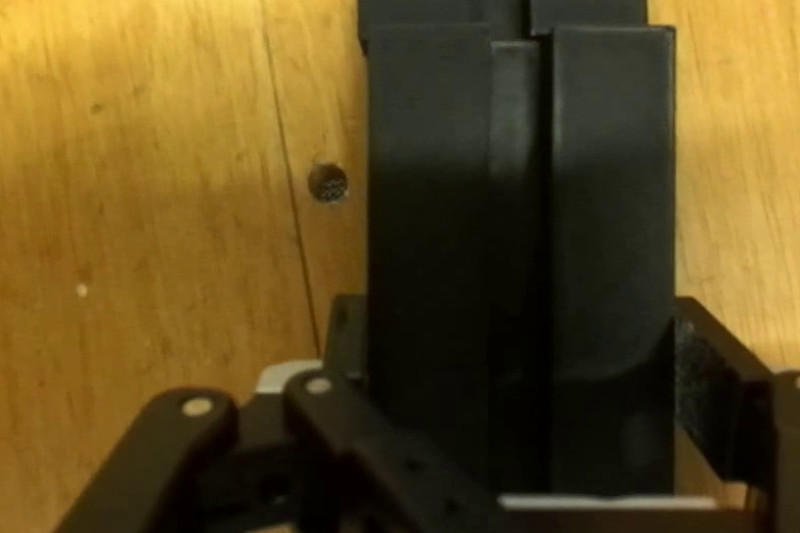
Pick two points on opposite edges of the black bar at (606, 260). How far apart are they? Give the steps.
Physical span ≈ 2.5 cm
Edge pixels: (551, 260), (673, 260)
Apparent span = 673 - 551 = 122 px
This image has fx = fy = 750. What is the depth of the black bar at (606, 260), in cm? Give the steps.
Distance from the camera = focal length * physical span / apparent span = 750 * 2.5 / 122 = 15.4 cm
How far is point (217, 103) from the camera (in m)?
0.182
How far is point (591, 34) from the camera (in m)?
0.155
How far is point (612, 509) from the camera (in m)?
0.096
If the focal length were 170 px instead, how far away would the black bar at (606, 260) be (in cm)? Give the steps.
Distance from the camera = focal length * physical span / apparent span = 170 * 2.5 / 122 = 3.5 cm
